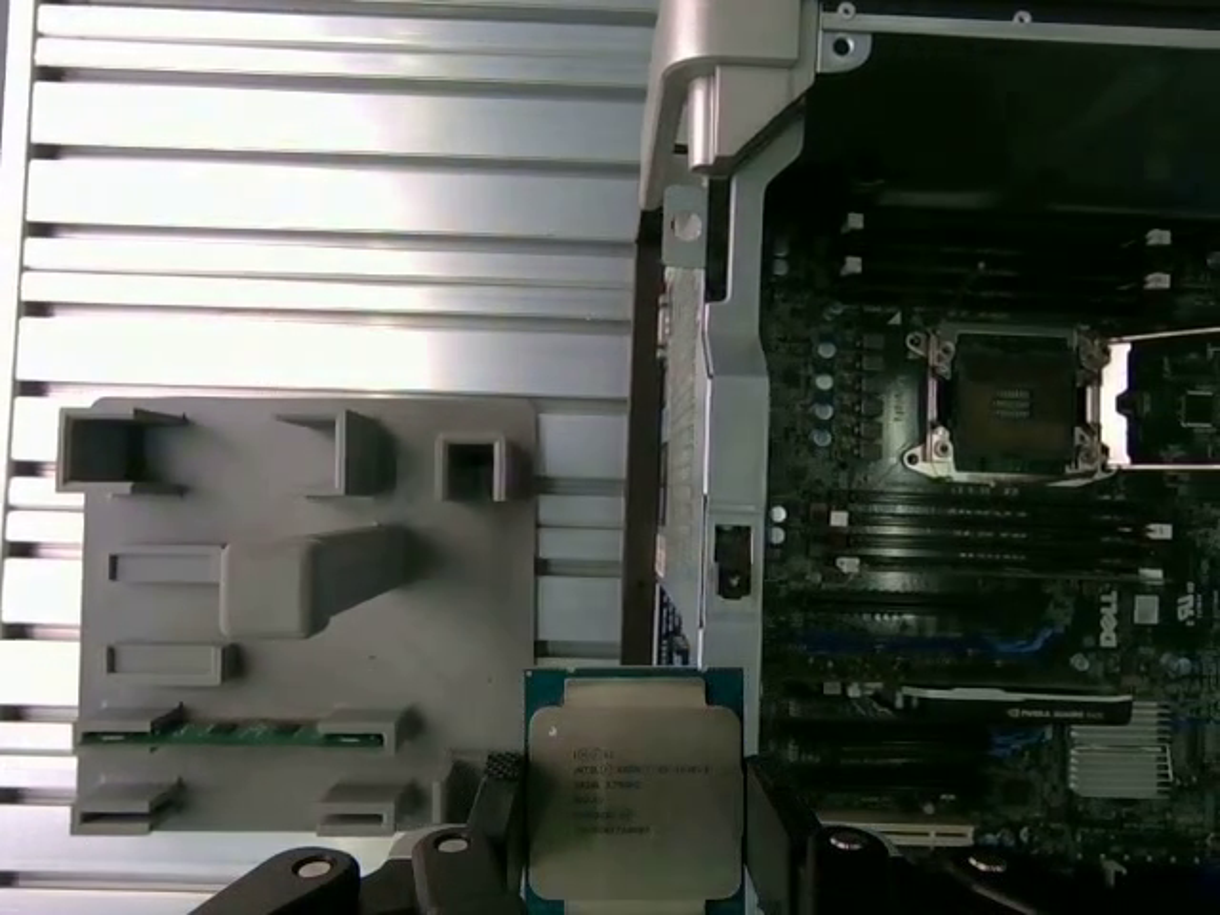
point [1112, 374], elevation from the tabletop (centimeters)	2.5
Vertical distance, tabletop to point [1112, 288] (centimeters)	1.9
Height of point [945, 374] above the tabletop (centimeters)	1.7
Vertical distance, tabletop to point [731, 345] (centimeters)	15.4
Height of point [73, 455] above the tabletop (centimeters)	4.1
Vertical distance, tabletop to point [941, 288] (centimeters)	1.7
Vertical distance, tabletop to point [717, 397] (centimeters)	16.6
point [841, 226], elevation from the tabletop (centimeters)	2.3
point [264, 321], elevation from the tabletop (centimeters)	0.0
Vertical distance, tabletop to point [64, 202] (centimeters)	0.0
